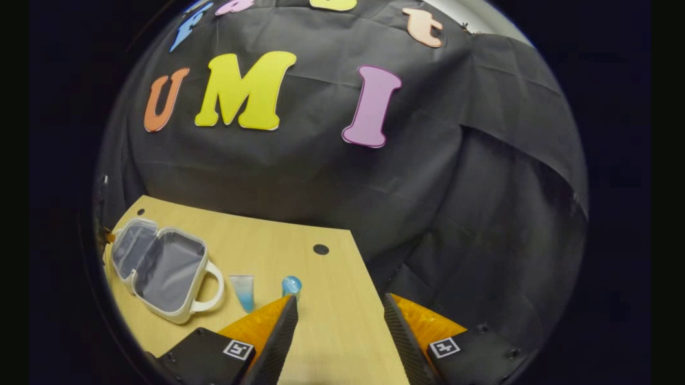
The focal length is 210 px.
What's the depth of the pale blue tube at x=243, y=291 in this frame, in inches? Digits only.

12.6

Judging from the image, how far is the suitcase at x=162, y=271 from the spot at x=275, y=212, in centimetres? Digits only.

48.6

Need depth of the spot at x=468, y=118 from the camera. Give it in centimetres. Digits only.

76.0

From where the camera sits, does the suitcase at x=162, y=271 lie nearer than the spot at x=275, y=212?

yes

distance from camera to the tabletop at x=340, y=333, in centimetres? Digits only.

36.8

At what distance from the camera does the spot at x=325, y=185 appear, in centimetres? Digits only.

77.2

